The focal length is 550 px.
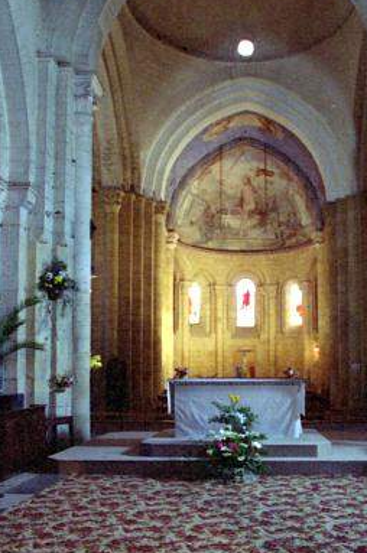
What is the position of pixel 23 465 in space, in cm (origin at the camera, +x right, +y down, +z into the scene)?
(-240, 289, 828)

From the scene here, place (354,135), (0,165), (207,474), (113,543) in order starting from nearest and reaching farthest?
(113,543) < (207,474) < (0,165) < (354,135)

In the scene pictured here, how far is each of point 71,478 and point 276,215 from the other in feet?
68.0

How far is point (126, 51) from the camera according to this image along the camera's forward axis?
18663 mm

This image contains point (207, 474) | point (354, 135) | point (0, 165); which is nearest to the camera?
point (207, 474)

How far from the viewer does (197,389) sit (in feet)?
30.0

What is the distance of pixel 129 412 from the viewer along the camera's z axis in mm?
16541

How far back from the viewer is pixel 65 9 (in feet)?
38.4

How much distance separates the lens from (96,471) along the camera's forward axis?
8146mm

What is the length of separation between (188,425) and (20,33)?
24.3ft

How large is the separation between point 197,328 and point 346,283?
11.5m

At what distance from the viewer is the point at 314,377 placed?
918 inches

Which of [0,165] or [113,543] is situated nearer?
[113,543]

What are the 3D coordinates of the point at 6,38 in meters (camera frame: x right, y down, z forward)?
(-2.95, -3.96, 10.37)

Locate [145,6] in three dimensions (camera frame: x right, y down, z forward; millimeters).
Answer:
(-1071, -8189, 18471)

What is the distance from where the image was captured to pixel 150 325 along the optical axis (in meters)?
18.3

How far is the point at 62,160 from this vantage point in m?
11.1

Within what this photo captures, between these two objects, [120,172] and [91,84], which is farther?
[120,172]

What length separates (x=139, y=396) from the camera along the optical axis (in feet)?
57.4

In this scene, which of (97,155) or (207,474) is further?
(97,155)

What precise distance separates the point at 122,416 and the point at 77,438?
4.74 m

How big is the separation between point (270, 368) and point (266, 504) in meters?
20.8

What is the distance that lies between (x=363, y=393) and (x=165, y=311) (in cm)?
834
